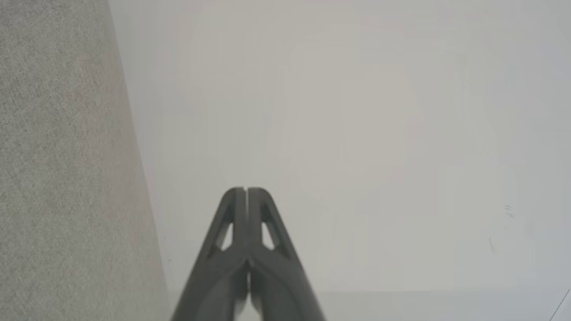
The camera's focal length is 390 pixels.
The distance between the lens and pixel 89,307 is 27.8 centimeters.
Of the two, pixel 3,234 and pixel 46,134, the farther is pixel 46,134.
Pixel 23,107 sits 20.1 centimeters from the camera.
Pixel 46,134 and pixel 34,201 are 4.1 centimeters apart.
The actual distance between pixel 23,107 and pixel 1,202 is close to 5.3 centimeters.
In this photo, of pixel 68,112 and pixel 1,202, the more distant one is pixel 68,112.
The z-distance from the camera to pixel 34,201 is 21.4 centimeters.
